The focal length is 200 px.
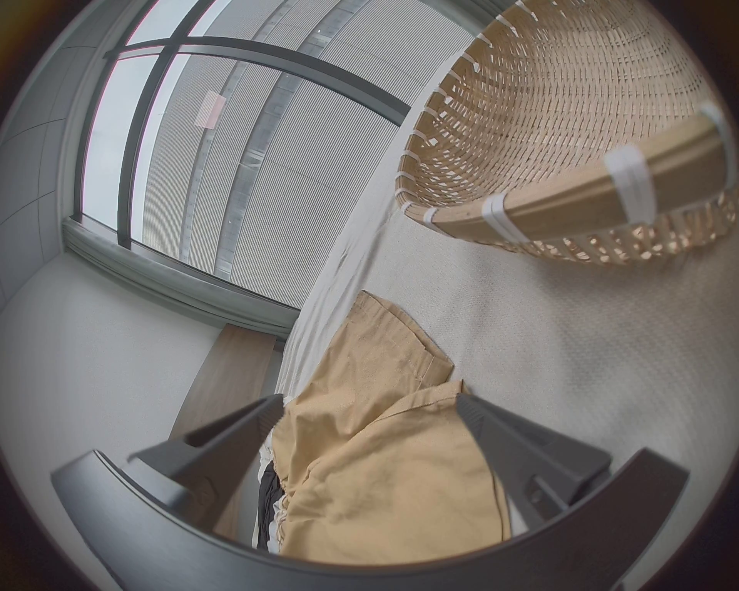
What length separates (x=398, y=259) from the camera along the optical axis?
27.1 cm

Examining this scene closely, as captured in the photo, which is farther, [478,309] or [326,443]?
[326,443]

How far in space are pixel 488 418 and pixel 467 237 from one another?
0.071m

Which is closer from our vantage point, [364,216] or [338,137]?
[364,216]

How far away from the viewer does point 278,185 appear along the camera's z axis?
927 millimetres

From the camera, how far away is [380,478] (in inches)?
5.02

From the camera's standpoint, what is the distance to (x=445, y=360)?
13.2 centimetres

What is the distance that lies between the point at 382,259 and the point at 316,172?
2.929ft

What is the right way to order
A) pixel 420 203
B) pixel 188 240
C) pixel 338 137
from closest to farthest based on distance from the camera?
1. pixel 420 203
2. pixel 338 137
3. pixel 188 240

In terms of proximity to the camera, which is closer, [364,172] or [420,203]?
[420,203]

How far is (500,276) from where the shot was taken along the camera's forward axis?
0.385ft

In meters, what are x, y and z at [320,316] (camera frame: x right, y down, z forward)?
(-0.141, 0.061, 0.580)

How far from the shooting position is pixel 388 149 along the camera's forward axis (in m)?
0.736

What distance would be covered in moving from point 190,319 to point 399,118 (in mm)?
1846

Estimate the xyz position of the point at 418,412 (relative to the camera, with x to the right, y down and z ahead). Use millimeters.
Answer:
(36, 85, 130)

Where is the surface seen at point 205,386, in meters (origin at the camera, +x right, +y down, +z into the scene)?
(-0.897, 0.495, 0.845)

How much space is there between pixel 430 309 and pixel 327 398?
166mm

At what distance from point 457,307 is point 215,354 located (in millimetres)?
1385

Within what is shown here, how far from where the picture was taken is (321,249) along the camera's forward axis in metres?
1.153

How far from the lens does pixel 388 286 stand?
270 mm

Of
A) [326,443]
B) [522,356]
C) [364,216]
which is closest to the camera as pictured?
[522,356]

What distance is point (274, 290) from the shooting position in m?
1.255
